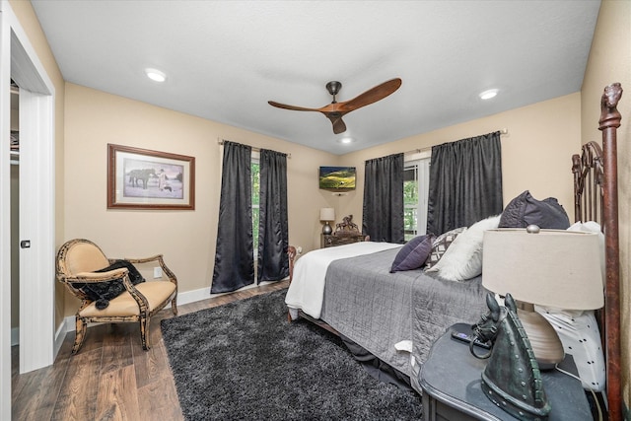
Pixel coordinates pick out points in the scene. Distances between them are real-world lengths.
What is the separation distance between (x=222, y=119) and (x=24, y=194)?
212cm

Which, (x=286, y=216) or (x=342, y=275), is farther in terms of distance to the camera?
(x=286, y=216)

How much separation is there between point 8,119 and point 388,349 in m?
2.54

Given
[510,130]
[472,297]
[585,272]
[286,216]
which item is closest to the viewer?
[585,272]

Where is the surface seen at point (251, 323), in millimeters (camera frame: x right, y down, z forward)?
(-679, 1210, 2455)

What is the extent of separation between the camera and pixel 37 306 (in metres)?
1.76

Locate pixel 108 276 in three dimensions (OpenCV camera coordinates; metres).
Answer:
(-1.74, 0.56, 1.94)

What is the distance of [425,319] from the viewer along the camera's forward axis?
1.43 meters

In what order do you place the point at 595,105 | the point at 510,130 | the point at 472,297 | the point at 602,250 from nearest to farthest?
the point at 602,250
the point at 472,297
the point at 595,105
the point at 510,130

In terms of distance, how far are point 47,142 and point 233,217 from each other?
1.92m

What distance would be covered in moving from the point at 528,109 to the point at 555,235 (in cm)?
303

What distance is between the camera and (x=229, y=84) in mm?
2383

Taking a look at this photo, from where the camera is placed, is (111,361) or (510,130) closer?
(111,361)

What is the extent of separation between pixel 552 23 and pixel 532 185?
1.82 metres

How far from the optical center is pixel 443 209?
3.42 meters

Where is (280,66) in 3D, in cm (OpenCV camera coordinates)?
(-32, -130, 208)

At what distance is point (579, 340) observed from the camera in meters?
0.94

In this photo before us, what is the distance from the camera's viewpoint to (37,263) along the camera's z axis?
1.76 m

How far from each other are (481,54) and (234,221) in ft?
10.9

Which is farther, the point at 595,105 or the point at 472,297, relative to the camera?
the point at 595,105

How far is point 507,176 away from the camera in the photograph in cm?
295

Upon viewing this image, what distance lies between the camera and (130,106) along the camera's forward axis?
268cm

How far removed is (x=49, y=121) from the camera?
1841mm
